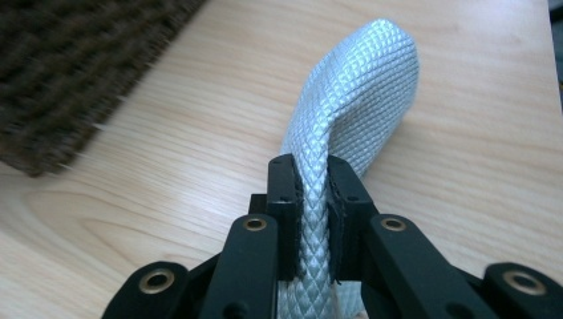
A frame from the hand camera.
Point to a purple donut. not found
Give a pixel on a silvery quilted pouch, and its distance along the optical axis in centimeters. x=352, y=100, 10 cm
